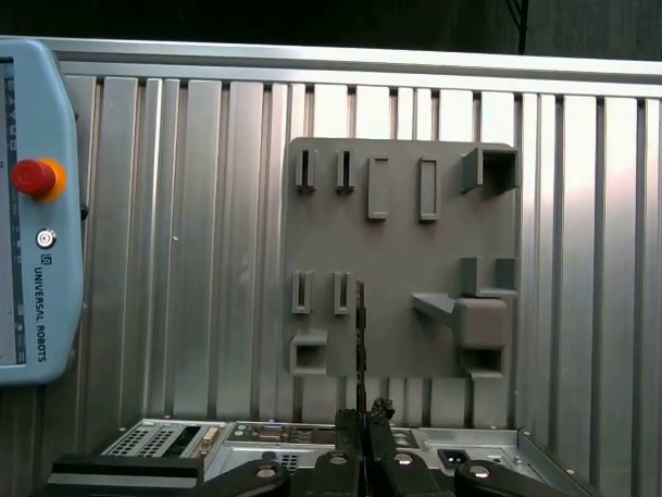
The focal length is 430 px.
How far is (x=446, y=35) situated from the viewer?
1.225m

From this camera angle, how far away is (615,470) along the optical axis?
39.5 cm

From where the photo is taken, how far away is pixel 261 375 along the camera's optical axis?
1.297 feet

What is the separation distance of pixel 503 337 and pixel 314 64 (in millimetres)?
299

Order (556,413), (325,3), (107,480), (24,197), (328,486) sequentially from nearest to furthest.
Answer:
(328,486)
(107,480)
(24,197)
(556,413)
(325,3)

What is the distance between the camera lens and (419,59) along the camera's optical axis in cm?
40.5

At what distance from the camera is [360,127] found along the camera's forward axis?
15.86 inches

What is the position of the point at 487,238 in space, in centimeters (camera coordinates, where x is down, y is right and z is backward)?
(-0.9, 14.4, -39.5)

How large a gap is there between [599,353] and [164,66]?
1.602 feet

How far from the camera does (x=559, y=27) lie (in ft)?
4.127

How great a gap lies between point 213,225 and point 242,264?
0.149 feet

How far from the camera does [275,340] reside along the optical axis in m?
0.396

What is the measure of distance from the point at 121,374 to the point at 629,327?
0.475 metres

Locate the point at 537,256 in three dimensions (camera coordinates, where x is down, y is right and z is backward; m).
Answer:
(0.007, 0.193, -0.400)

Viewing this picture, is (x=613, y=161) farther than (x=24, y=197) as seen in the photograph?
Yes

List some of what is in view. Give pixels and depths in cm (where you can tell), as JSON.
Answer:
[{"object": "ram", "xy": [359, 330]}, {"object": "pendant", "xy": [20, 211], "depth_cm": 35.8}, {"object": "plate", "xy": [400, 264], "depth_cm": 39.3}]

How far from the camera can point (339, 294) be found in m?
0.378

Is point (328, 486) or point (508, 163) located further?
point (508, 163)
